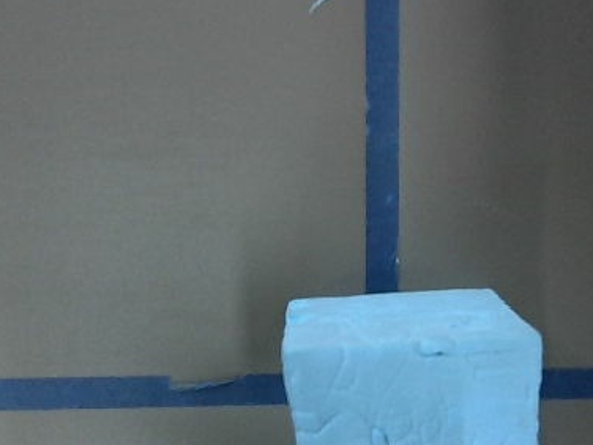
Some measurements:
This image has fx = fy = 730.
Query: the camera and the point at 395,81 more than 9.5 cm apart?
Result: yep
Query: So how far away from us is the point at 101,239 in this picture?
Result: about 22 cm
Query: Checking: how far is the point at 275,193 from my camera right now?
Result: about 21 cm
Query: What's the z-distance of the point at 447,7 from the camera?
Result: about 21 cm
Query: Could you estimate how far the point at 276,358 is from the camera?
Result: about 22 cm
Query: Tell me the distance from the viewpoint to the point at 402,303.
Result: about 20 cm
Query: Let me know the depth of the point at 8,51.
Result: about 21 cm
